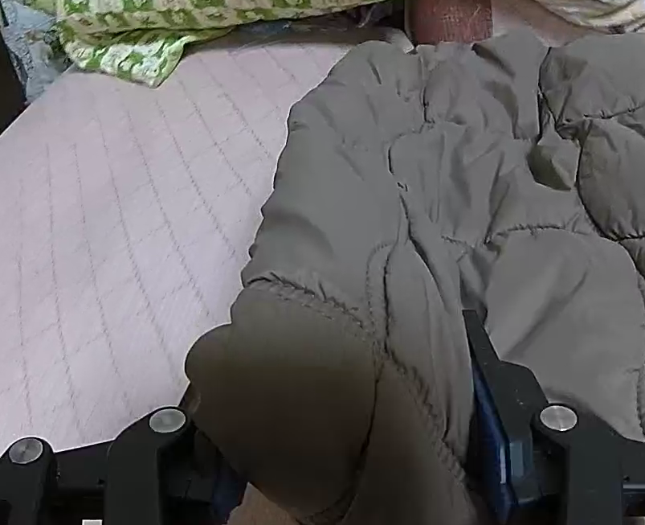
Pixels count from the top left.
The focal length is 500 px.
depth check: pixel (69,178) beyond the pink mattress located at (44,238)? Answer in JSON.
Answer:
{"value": true}
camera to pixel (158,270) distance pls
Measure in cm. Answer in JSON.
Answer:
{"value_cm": 33.9}
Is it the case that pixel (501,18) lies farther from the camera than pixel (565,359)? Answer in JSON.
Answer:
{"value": true}
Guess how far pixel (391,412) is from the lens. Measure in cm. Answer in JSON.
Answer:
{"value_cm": 8.1}
